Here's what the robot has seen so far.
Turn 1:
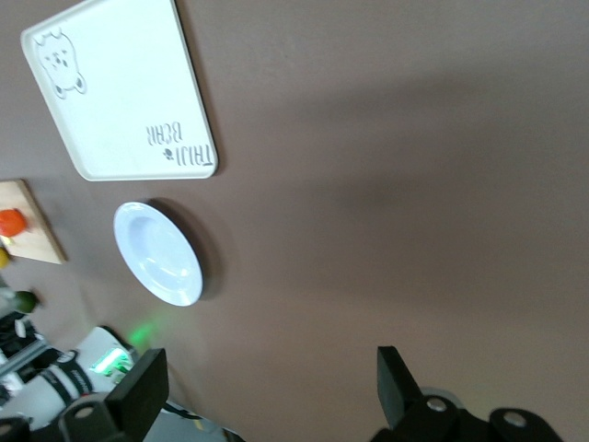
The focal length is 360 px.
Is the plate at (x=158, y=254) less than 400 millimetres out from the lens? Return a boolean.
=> False
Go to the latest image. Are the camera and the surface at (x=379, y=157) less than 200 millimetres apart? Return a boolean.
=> False
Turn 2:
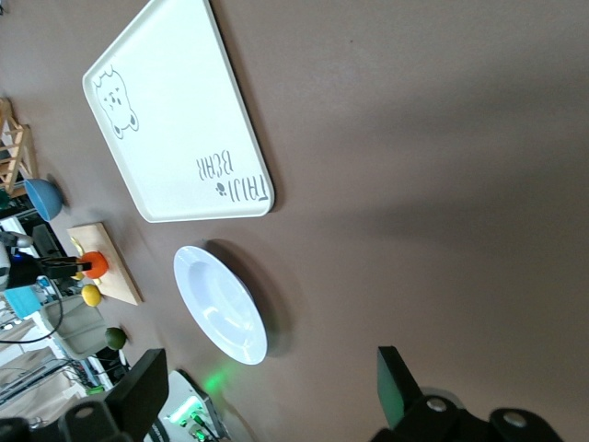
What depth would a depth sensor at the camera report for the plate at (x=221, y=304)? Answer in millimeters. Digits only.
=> 621
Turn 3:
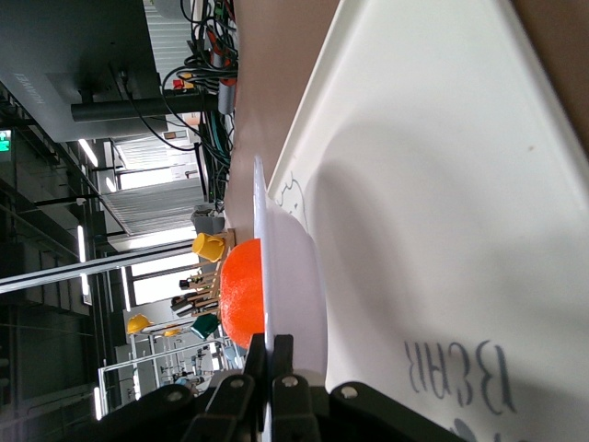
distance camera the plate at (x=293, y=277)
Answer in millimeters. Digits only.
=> 179
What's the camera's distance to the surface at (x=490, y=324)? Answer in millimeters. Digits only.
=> 142
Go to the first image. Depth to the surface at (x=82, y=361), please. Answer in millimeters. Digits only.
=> 954
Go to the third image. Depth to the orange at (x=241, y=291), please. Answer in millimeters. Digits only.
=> 205
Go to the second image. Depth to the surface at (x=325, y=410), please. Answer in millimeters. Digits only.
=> 555
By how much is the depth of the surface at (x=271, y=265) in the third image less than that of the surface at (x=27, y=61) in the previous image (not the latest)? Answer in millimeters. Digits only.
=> 595
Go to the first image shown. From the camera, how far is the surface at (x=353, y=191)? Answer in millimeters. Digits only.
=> 432
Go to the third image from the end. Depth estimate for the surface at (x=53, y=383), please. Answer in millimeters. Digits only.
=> 902
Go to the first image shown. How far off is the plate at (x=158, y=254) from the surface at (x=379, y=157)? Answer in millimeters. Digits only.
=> 498
